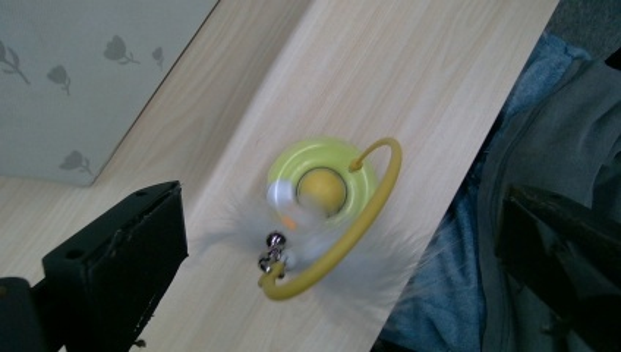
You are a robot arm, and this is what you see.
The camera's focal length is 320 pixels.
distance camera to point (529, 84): 32.9 cm
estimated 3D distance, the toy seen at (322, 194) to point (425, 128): 11.8 cm
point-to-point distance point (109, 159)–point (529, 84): 42.6 cm
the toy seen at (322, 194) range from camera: 27.0 cm
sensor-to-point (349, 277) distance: 28.1 cm
